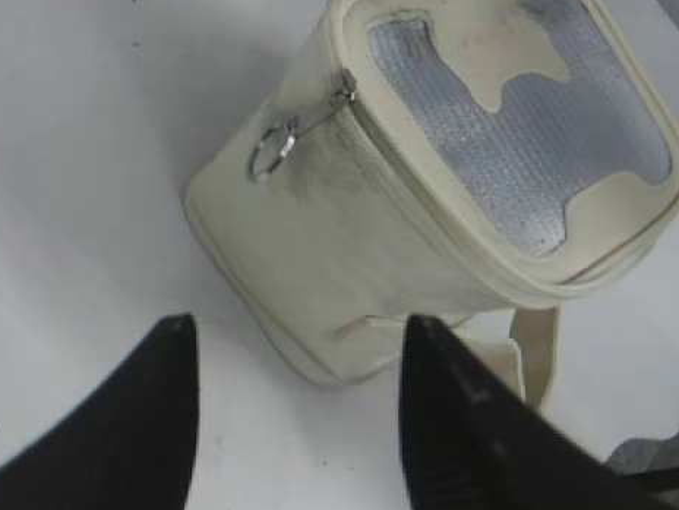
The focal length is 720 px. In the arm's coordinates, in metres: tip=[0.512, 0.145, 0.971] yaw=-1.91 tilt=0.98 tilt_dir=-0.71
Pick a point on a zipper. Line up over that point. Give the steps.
Zipper: at (360, 147)
Spot straight below the gripper: (35, 487)
Error right in the picture ≈ 0.070 m
Error up in the picture ≈ 0.105 m
Picture right, in the arm's axes = (cos(yaw), sin(yaw)) = (cos(-1.91), sin(-1.91)) = (-0.333, -0.943)
Picture up, in the arm's axes = (-sin(yaw), cos(yaw)) = (0.943, -0.333)
Move = error right × picture right + error up × picture up = 0.070 × (-0.333, -0.943) + 0.105 × (0.943, -0.333) = (0.076, -0.101) m
New position = tip + move = (0.512, 0.145) + (0.076, -0.101) = (0.588, 0.044) m
Length of the move = √(0.076² + (-0.101)²) = 0.126 m
Lined up before moving (within 0.02 m)? 0.126 ≥ 0.02, so no
